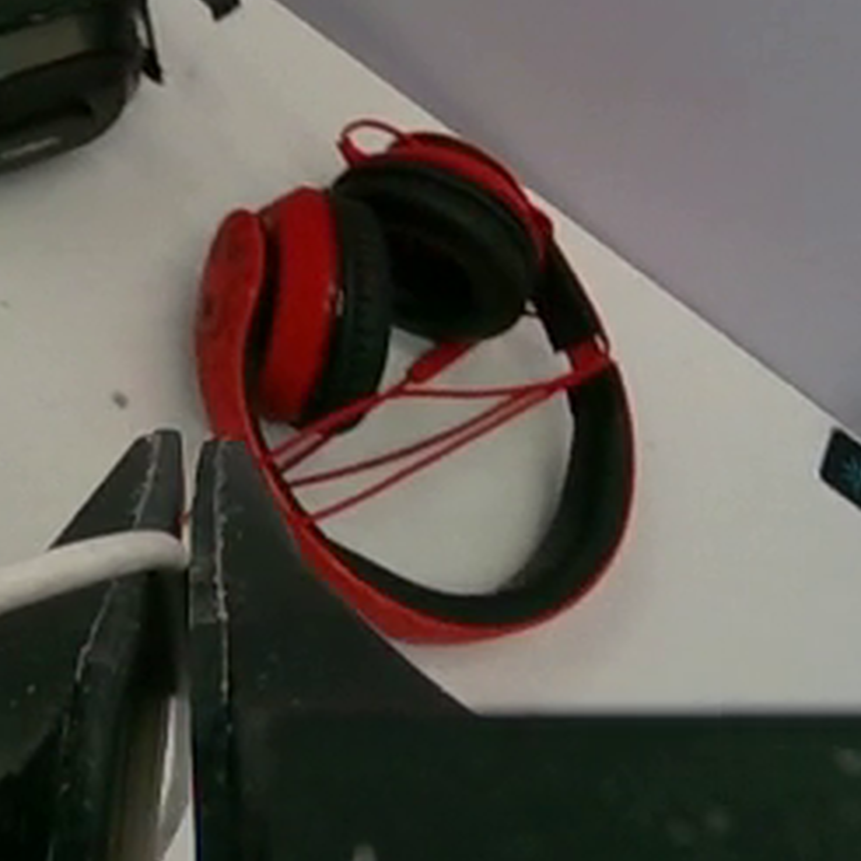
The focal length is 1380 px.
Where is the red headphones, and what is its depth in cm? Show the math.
Position in the image: (428, 246)
Edge pixels: (287, 198), (580, 595)
Size in the image = √((580 − 287)² + (595 − 198)²) = 493 px
Real size ≈ 17.9 cm
Depth = focal length × real size / size in the image = 1380 × 17.9 / 493 = 50.1 cm
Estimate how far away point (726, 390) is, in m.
0.62
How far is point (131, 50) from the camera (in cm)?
50.6
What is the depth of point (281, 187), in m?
0.58
